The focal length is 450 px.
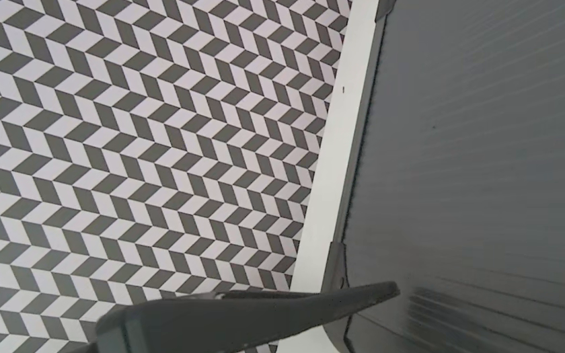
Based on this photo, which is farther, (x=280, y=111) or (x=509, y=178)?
(x=280, y=111)

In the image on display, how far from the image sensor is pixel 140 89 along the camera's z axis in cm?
65.6

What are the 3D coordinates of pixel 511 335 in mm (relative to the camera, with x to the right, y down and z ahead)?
(64, 41, 116)

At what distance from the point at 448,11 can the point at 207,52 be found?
51.0cm

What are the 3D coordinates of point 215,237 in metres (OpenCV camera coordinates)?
(-0.095, 0.087, 0.693)

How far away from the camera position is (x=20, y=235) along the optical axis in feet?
2.032

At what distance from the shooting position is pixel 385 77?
0.860 feet

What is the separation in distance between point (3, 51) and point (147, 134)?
183 millimetres

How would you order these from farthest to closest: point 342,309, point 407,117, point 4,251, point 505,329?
point 4,251 > point 407,117 > point 342,309 > point 505,329

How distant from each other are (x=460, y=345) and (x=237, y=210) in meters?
0.580

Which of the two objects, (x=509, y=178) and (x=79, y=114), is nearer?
(x=509, y=178)

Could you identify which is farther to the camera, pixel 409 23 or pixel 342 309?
pixel 409 23

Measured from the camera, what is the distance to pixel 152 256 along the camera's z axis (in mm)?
666

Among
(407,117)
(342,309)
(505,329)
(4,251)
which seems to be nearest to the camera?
(505,329)

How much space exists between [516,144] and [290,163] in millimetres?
589

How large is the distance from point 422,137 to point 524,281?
0.301ft

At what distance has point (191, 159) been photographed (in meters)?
0.680

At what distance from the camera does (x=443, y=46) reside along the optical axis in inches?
8.07

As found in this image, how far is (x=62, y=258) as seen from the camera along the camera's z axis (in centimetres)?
63.4

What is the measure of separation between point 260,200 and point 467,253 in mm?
575

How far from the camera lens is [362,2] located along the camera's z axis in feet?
2.283

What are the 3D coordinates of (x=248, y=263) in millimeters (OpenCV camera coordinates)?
(-47, 128, 709)

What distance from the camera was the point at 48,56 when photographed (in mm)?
624
